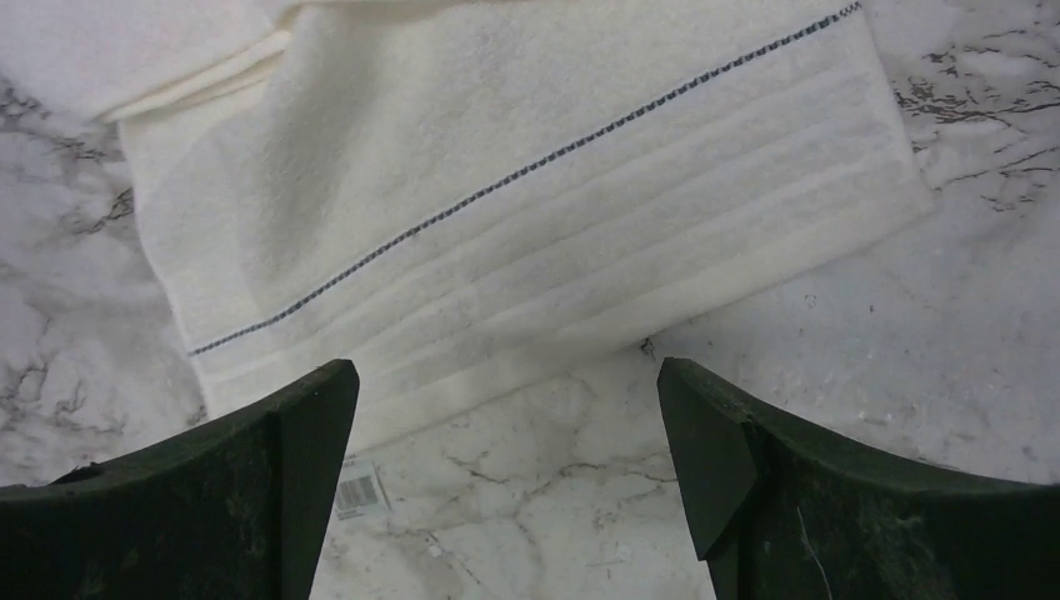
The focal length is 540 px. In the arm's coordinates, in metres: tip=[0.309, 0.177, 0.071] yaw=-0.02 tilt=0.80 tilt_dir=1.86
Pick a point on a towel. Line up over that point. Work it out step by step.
Towel: at (465, 186)
Spot straight below the gripper: (559, 334)
Offset right in the image ≈ -0.036 m
Offset up in the image ≈ 0.054 m
Image right, in the arm's axes = (cos(yaw), sin(yaw)) = (cos(-0.02), sin(-0.02)) = (1.000, -0.020)
Image up, in the arm's axes = (-sin(yaw), cos(yaw)) = (0.020, 1.000)
Move = offset right × image right + offset up × image up = -0.036 × (1.000, -0.020) + 0.054 × (0.020, 1.000) = (-0.035, 0.055) m
New position = tip + move = (0.309, 0.177) + (-0.035, 0.055) = (0.274, 0.232) m
Length of the move = √((-0.035)² + 0.055²) = 0.065 m
Lined up before moving (within 0.02 m)? 0.065 ≥ 0.02, so no
